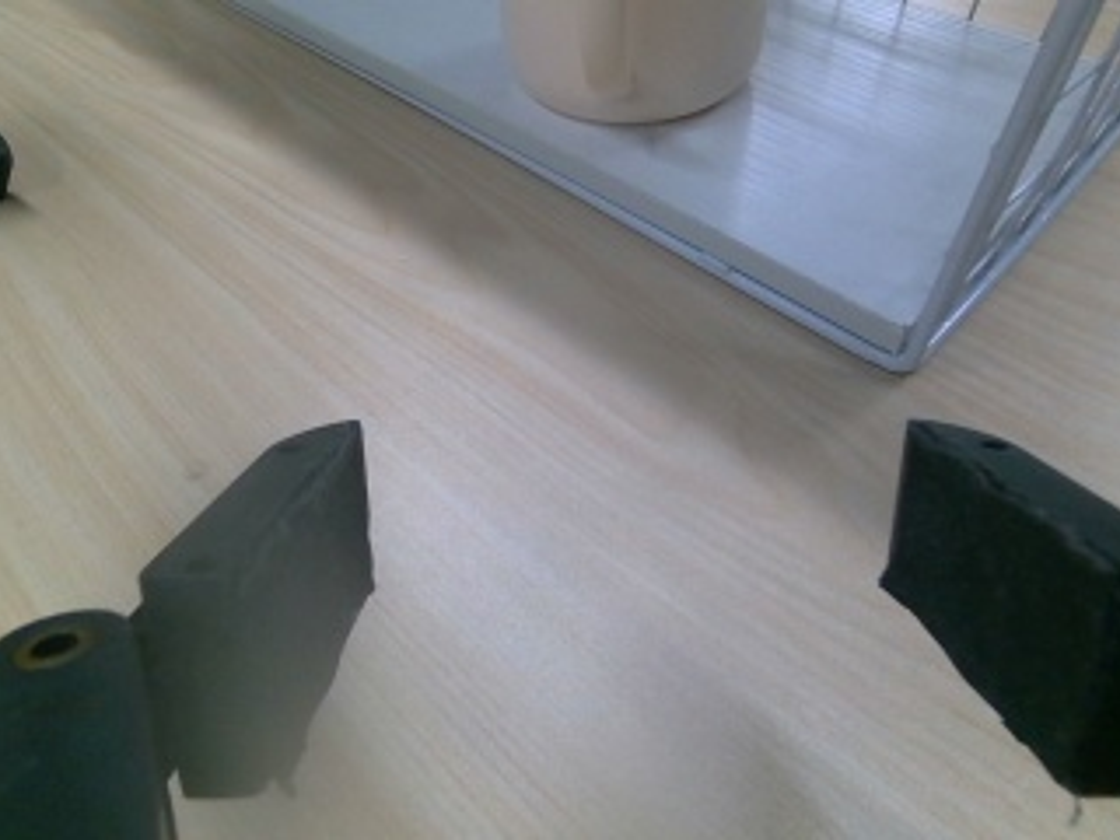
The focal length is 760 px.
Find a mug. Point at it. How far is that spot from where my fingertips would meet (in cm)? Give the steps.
Where the fingertips would meet: pixel (625, 463), depth ~ 11.2 cm
Mug: pixel (631, 54), depth ~ 21.4 cm
Forward = object depth - fingertip depth = 21.4 - 11.2 = 10.2 cm
Right of the fingertips ~ 1.0 cm
Down from the fingertips ~ -11.0 cm
Total distance = sqrt(forward**2 + right**2 + down**2) = sqrt(10.2**2 + 1.0**2 + (-11.0)**2) = 15.0 cm
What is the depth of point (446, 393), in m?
0.195
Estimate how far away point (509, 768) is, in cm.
13.9
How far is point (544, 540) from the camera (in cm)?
16.8
